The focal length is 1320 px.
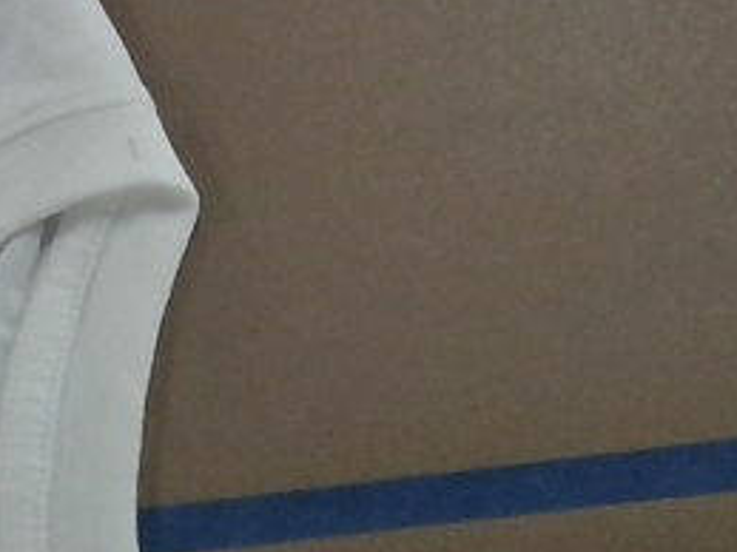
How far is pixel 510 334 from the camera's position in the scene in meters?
0.262

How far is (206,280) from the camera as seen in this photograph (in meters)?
0.270

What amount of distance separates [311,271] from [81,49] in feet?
0.236

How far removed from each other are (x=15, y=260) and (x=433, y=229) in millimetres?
87

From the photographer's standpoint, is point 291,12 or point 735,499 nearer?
point 735,499

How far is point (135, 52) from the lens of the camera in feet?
0.943

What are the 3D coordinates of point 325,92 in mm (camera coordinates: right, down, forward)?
(-9, -39, 281)

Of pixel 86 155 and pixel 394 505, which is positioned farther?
pixel 86 155

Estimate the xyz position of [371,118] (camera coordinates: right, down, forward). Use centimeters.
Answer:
(0.1, -3.3, 27.8)

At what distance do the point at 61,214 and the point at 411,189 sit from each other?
0.073 meters

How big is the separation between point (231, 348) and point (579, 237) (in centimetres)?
7.4

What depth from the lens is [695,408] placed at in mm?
255

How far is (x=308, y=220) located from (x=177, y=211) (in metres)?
0.027

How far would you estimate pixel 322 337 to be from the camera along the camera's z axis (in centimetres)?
26.5

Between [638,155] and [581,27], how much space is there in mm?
31

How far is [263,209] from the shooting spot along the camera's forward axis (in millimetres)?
274

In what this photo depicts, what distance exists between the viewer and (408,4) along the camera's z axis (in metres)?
0.286

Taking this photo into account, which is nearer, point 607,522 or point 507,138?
point 607,522

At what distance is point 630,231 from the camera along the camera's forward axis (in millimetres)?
267

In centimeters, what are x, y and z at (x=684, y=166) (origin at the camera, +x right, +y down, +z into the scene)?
(6.4, -2.2, 27.0)

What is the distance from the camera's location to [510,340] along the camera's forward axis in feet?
0.859
